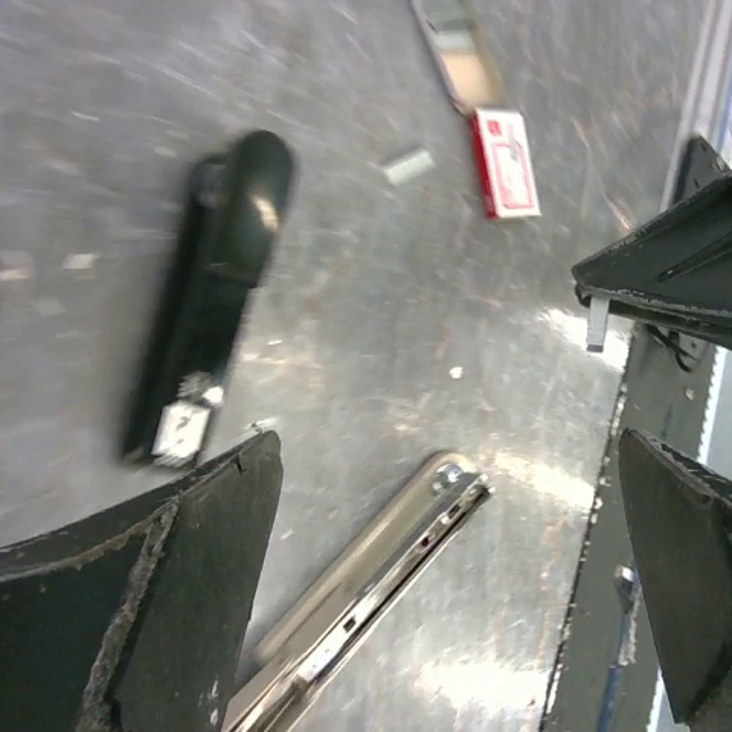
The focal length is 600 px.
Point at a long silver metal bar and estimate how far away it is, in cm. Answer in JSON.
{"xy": [313, 641], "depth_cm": 27.9}
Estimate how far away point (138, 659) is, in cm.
8.2
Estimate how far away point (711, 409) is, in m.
0.535
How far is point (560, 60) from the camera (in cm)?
44.3
